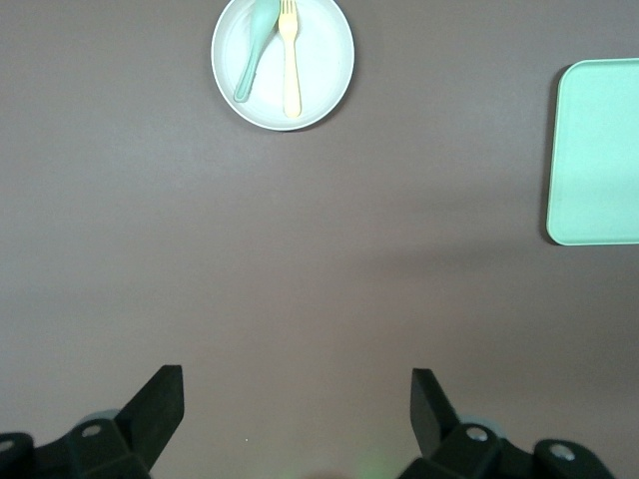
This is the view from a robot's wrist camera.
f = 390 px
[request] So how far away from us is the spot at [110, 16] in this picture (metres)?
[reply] 0.551
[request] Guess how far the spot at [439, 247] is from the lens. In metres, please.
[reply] 0.605
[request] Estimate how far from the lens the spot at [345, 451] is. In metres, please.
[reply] 0.679
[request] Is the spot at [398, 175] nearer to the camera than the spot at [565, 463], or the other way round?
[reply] spot at [565, 463]
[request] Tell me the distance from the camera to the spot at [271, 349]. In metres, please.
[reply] 0.644
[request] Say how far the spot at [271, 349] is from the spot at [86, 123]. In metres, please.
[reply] 0.455
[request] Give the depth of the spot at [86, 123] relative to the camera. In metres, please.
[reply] 0.580
